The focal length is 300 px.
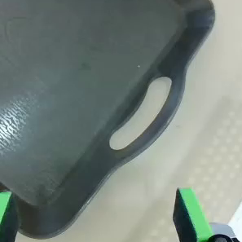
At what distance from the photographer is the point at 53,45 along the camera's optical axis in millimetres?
260

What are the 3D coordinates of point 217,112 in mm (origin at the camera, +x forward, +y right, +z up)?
(299, 101, 8)

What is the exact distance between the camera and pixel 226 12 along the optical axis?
321 mm

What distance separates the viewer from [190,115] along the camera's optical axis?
29.1 centimetres

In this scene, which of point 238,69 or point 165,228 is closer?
point 165,228

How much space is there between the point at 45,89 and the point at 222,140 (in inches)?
7.26

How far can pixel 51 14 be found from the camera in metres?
0.263

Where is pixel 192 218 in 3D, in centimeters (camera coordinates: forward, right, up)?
(11.3, 2.9, -3.9)

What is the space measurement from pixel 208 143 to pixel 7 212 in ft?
0.734

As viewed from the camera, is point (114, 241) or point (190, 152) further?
point (190, 152)

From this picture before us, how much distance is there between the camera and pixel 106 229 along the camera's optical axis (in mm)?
258

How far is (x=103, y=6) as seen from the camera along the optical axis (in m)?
0.278

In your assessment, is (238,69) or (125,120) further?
(238,69)

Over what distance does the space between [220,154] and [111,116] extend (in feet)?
0.401

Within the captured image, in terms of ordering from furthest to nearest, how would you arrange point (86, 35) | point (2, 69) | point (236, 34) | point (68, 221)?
point (236, 34), point (86, 35), point (2, 69), point (68, 221)

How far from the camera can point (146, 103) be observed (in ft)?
0.899

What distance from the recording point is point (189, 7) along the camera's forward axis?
0.293 metres

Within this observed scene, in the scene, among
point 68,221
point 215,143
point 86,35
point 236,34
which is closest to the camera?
point 68,221

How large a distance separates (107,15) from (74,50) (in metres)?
0.051

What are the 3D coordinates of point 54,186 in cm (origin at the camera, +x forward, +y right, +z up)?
(24.7, -5.6, -5.7)

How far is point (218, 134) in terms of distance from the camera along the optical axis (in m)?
0.297

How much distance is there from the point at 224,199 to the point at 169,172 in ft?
0.232

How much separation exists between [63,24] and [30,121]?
0.097m
